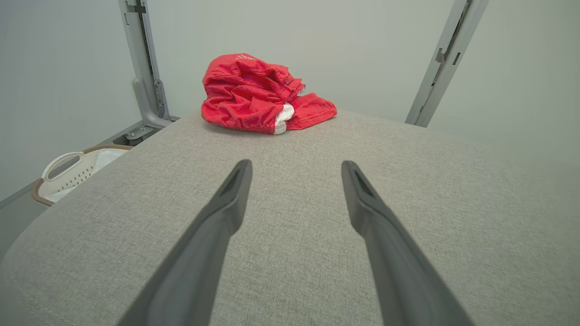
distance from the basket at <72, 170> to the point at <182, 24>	22.9 inches
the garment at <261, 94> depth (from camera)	14.3 inches
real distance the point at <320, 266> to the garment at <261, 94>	10.6 inches
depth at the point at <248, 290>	7.0 inches
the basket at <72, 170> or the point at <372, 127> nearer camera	the point at <372, 127>
